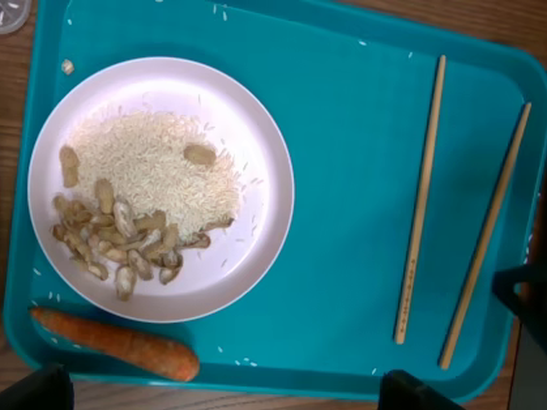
1. In this photo, which way must the teal tray @ x=332, y=60 travel vertically to reach the orange carrot: up or down?
Down.
2. Compared to the orange carrot, does the teal tray @ x=332, y=60 lie to the left or the right in this wrist-camera image?
Right.
3. Imagine someone sliding the teal tray @ x=332, y=60 over to the round plate @ x=157, y=84. Right or left, in the image?
Left.
4. The orange carrot is the goal: which vertical direction on screen gets the round plate @ x=157, y=84 there?
Down.
5. Is the round plate @ x=157, y=84 narrow enough to grasp if the fingers open to 3.7 inches?
No.
